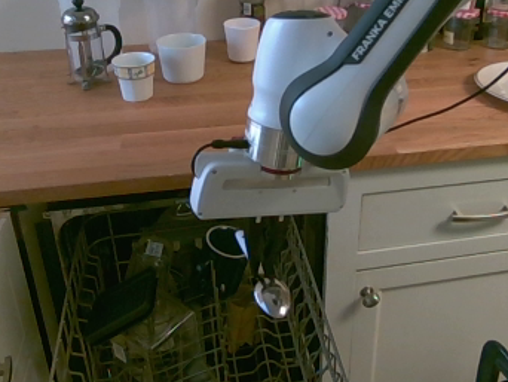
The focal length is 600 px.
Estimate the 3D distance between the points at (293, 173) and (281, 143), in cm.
5.3
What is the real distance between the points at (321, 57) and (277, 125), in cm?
9.3
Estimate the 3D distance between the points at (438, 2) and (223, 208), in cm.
35.6
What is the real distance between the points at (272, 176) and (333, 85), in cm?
19.7
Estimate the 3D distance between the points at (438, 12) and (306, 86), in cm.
13.7
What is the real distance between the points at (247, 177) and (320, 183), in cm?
9.9
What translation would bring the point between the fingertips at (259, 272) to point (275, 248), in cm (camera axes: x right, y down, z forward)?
2.2, -3.6, -1.9
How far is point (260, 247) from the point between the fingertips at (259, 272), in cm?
4.8
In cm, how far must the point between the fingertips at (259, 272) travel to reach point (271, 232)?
6.8
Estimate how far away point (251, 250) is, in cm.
77.0
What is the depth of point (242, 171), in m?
0.707
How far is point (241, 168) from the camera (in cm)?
70.5
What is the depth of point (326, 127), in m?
0.555
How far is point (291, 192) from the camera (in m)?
0.741
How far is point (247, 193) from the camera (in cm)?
72.1
